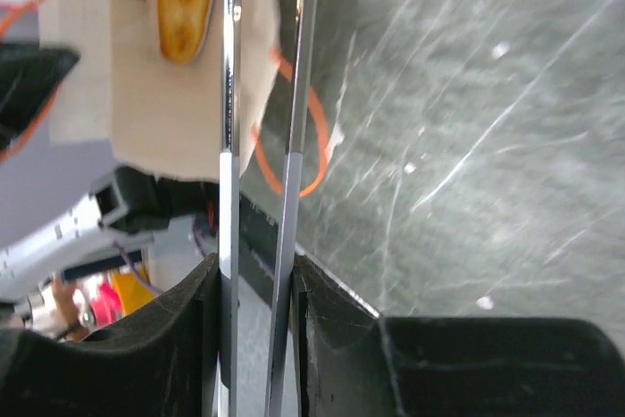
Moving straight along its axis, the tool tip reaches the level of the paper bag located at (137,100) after 217 millimetres.
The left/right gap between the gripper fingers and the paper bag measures 118 millimetres to the left.
